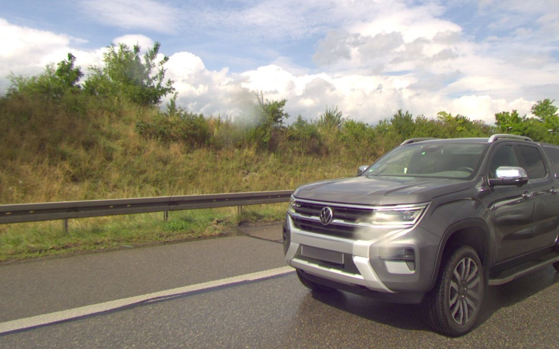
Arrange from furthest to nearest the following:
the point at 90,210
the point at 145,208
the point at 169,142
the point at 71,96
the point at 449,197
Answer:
the point at 169,142 → the point at 71,96 → the point at 145,208 → the point at 90,210 → the point at 449,197

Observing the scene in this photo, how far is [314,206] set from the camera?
4244 millimetres

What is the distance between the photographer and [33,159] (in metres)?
12.3

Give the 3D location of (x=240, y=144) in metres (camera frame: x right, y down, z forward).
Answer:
(-1.86, -1.40, 20.39)

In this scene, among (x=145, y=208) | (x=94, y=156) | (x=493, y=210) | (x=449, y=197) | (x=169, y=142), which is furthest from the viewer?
(x=169, y=142)

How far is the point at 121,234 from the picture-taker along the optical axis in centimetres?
811

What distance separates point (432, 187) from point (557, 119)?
5540 centimetres

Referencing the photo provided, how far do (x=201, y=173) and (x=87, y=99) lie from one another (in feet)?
16.7

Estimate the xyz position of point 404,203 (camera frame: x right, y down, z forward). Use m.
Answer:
(1.02, 0.22, 3.45)

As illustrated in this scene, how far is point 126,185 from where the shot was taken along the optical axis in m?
13.8

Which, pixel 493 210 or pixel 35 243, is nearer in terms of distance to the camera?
pixel 493 210

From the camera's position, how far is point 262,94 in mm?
22555

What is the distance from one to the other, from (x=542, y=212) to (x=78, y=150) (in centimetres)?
1314

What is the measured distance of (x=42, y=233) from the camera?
7719mm

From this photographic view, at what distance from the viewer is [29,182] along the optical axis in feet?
37.5

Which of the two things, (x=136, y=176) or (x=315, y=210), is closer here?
(x=315, y=210)

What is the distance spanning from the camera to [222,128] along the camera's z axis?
19.8m

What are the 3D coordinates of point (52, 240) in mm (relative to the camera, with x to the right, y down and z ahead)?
(-3867, 1069, 7445)

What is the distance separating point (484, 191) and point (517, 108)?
46064 millimetres

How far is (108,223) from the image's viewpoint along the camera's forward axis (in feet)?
29.9

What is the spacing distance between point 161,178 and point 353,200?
12.4 meters

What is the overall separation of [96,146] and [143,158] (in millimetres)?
1651
